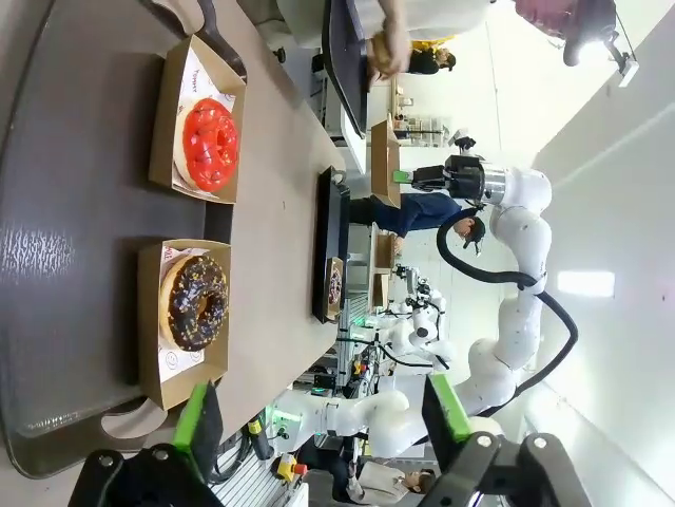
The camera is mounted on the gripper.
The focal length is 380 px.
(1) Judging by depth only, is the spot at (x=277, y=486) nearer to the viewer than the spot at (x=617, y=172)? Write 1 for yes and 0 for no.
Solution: 1
